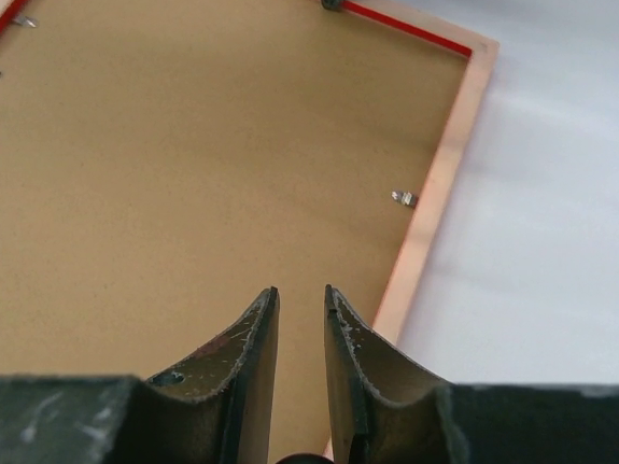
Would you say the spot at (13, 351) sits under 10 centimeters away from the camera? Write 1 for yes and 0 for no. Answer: 0
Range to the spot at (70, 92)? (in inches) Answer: About 11.4 inches
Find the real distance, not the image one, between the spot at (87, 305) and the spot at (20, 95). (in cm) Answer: About 15.7 centimeters
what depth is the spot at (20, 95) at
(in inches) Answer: About 11.3 inches
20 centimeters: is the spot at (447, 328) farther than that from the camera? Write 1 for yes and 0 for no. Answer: 1
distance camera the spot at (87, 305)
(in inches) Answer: About 9.7 inches
